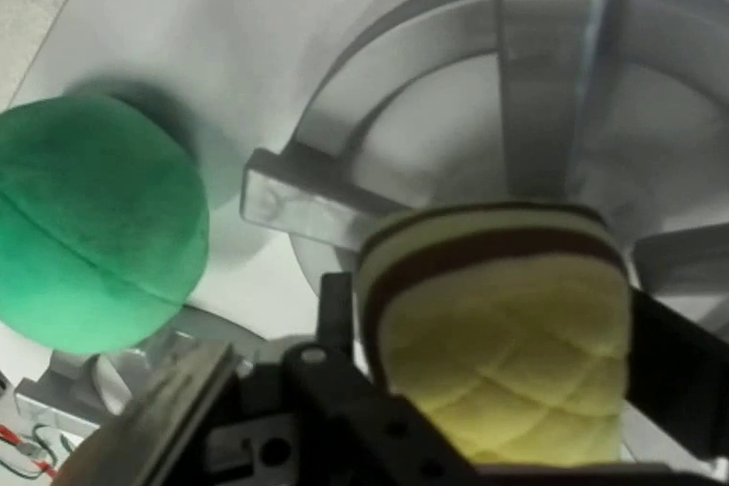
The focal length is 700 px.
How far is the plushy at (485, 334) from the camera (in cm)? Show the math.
True size ≈ 5.2 cm
Edge pixels: (358, 334), (631, 334)
Size in pixels = 631 − 358 = 273 px
Depth = focal length × true size / size in pixels = 700 × 5.2 / 273 = 13.3 cm
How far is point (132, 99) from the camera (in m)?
0.196
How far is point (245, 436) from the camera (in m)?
0.112
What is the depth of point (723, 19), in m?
0.133
